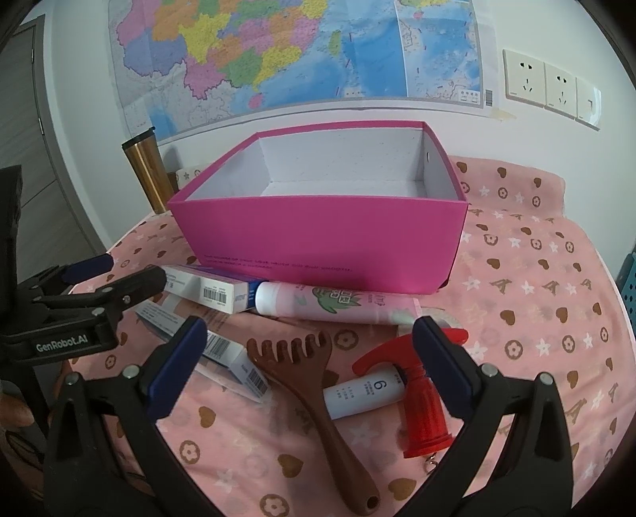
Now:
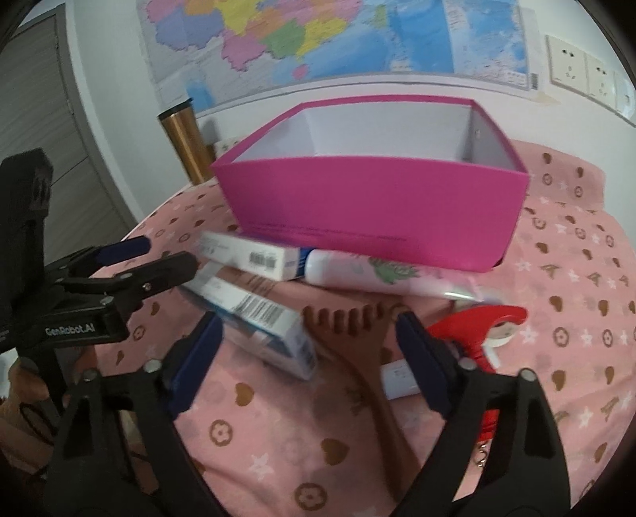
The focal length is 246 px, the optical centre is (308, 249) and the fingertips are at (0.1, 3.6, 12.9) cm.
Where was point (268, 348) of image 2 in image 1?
[222, 375]
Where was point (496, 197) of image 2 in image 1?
[434, 226]
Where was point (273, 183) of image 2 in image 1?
[224, 221]
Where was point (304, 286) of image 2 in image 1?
[255, 317]
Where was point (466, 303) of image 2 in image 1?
[408, 327]
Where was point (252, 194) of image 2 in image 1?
[205, 231]
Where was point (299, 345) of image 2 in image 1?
[247, 373]
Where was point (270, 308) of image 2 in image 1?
[219, 341]
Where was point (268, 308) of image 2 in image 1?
[217, 340]
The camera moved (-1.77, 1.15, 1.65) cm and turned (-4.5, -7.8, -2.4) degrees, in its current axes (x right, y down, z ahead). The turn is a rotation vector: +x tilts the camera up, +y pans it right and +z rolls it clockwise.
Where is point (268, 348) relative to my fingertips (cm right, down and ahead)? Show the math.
Match in image 1: (222, 375)
Lens distortion: too large to triangulate
Estimated depth ≈ 14.4 cm
Right of the camera ≈ -2.5 cm
Down from the camera ≈ 6.2 cm
From the fingertips = (right, down, depth) − fingertips = (-2.5, 6.2, 14.4) − (0.1, 3.6, 12.9) = (-2.6, 2.6, 1.5) cm
Would closing now pinch that exact spot? no
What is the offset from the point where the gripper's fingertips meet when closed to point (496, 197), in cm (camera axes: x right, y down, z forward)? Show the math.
Match in image 1: (434, 226)
Lens distortion: too large to triangulate
Estimated depth ≈ 13.2 cm
Right of the camera ≈ 13.3 cm
Down from the camera ≈ -3.7 cm
From the fingertips = (right, down, depth) − fingertips = (13.3, -3.7, 13.2) − (0.1, 3.6, 12.9) = (13.2, -7.3, 0.3) cm
Would closing now pinch that exact spot? no
